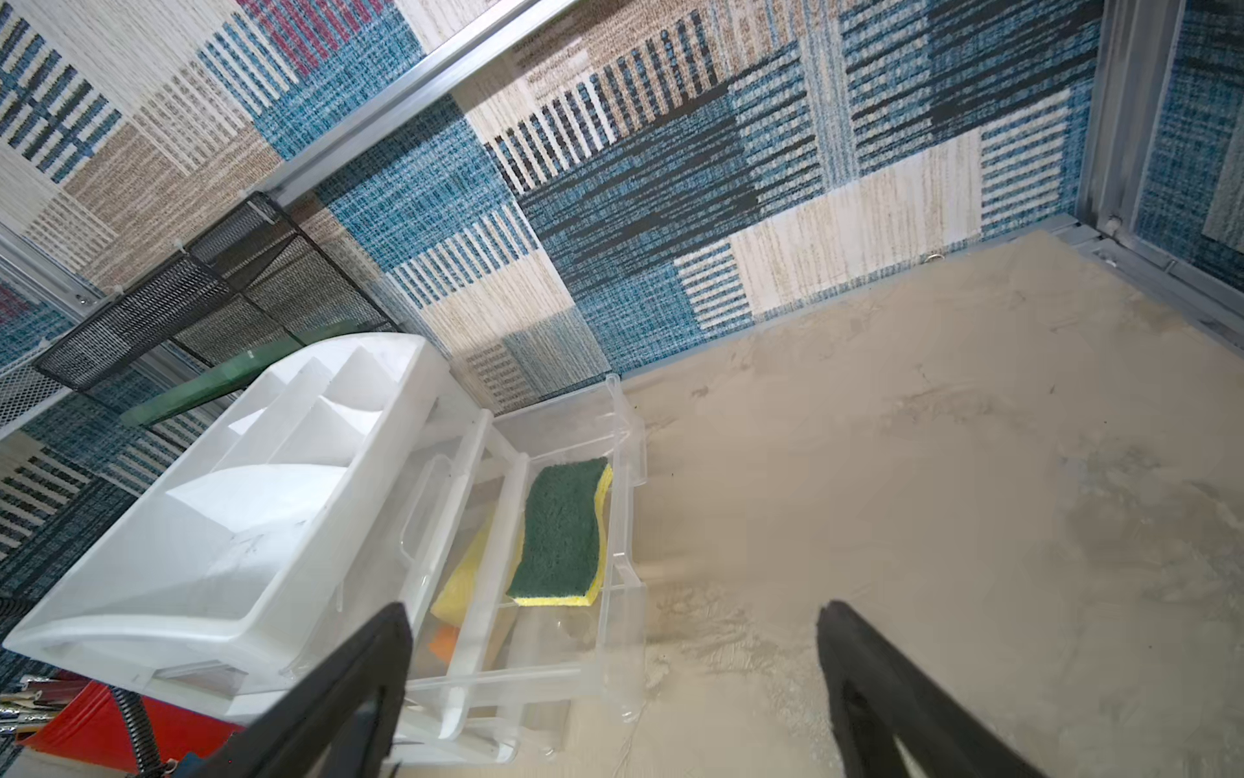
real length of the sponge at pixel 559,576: 11.0 cm
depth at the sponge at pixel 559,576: 31.9 cm
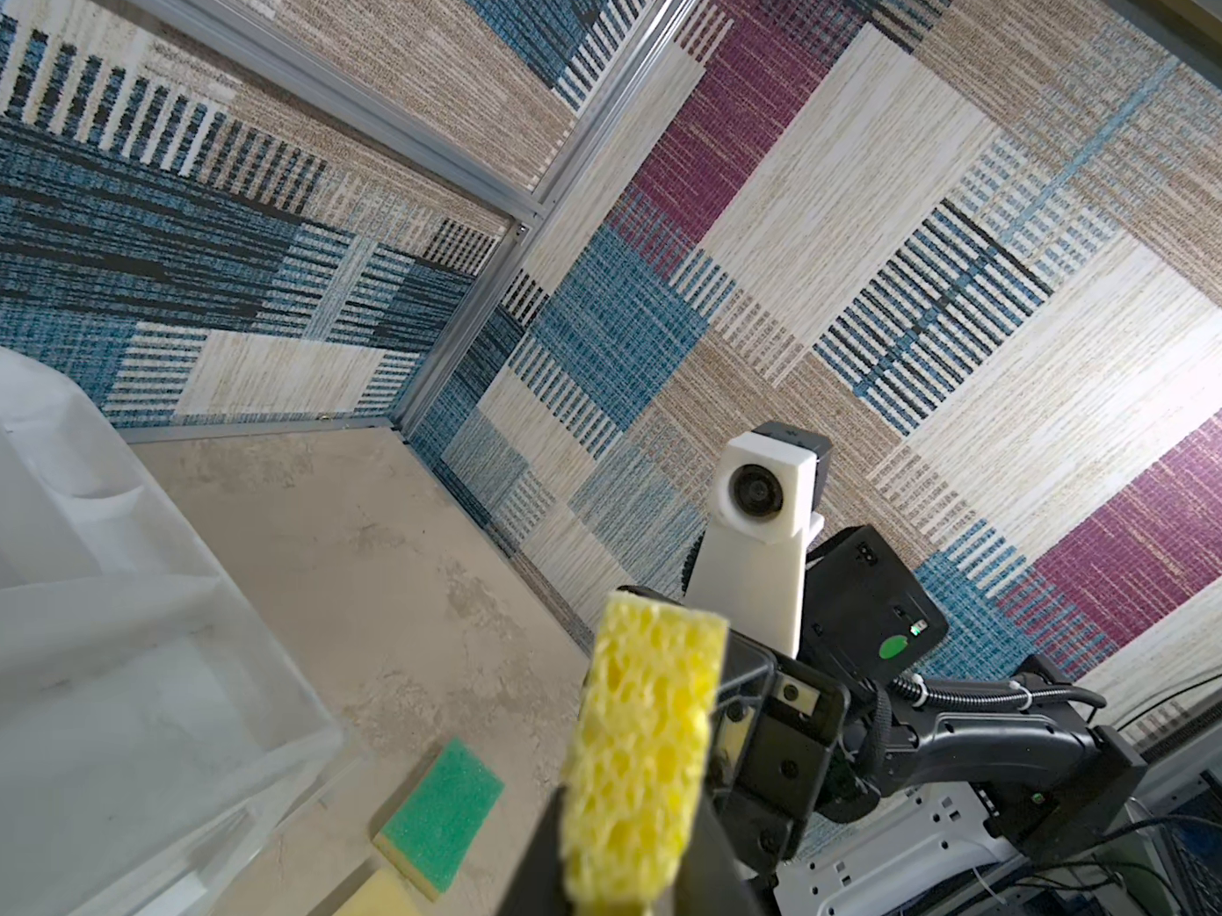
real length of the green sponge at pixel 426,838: 11.4 cm
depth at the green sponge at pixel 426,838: 49.5 cm
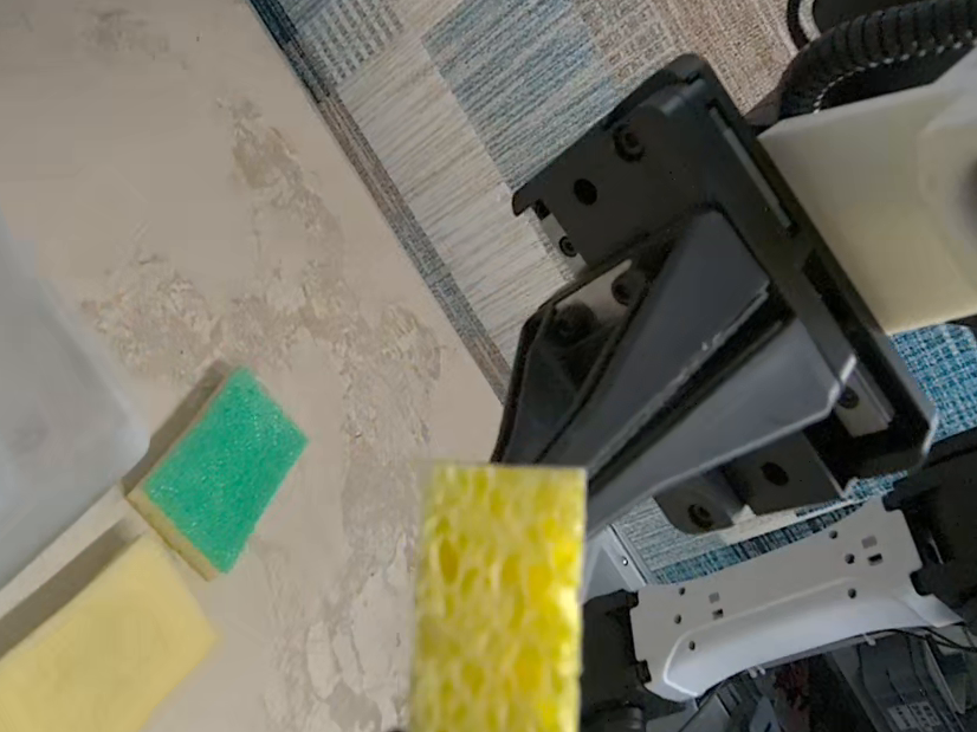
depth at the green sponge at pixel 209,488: 48.2 cm
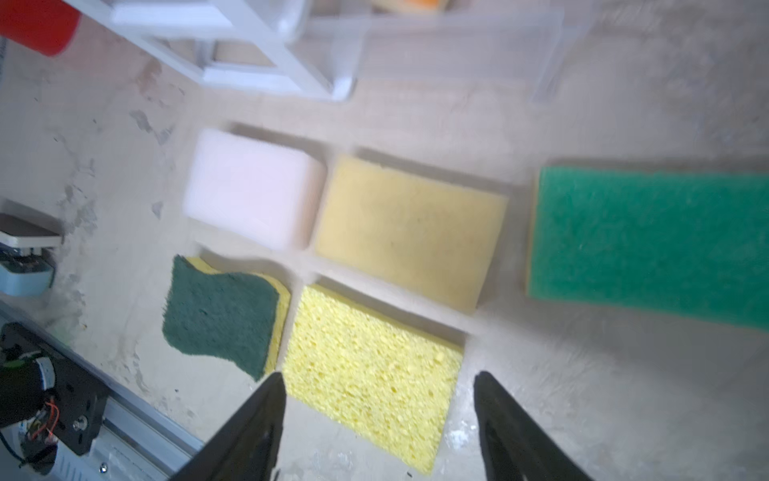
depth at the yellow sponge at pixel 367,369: 19.1 cm
